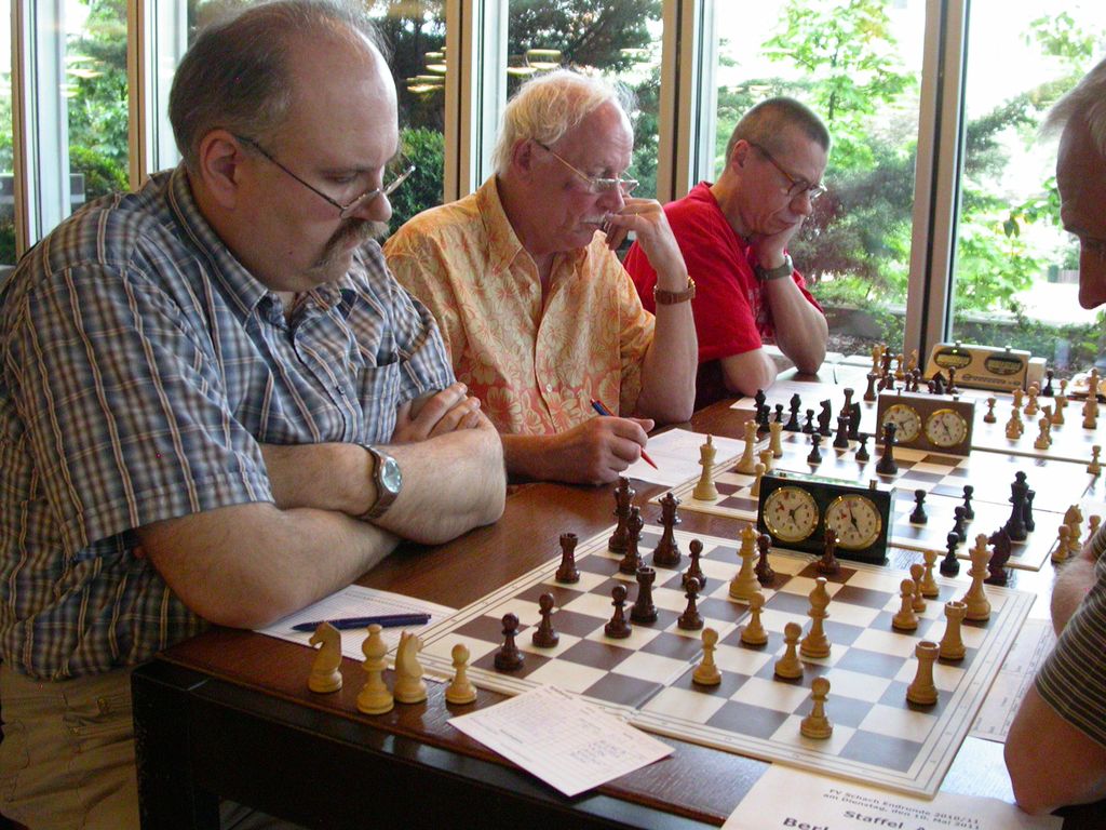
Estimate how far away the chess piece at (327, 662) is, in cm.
100.3
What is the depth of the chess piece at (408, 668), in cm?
102.8
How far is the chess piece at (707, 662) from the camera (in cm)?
104.1
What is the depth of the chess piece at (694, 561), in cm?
125.2
